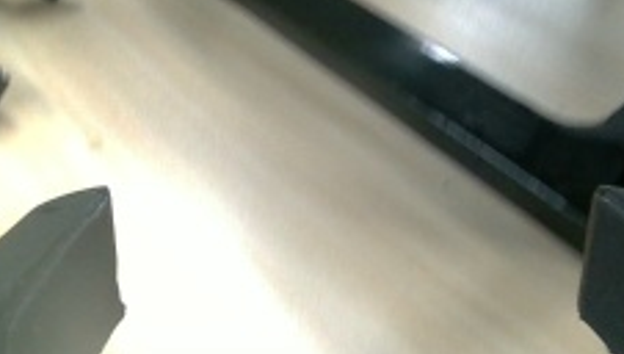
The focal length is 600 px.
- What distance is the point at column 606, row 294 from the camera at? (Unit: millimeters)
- 87 mm
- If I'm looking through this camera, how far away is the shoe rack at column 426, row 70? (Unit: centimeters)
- 20.8 cm
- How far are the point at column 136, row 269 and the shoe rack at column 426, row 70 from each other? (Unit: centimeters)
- 11.6 cm
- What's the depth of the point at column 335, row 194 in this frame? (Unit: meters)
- 0.189 m
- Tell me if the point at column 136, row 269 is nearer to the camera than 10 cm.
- no
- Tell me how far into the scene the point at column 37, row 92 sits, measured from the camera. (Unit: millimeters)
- 230 mm
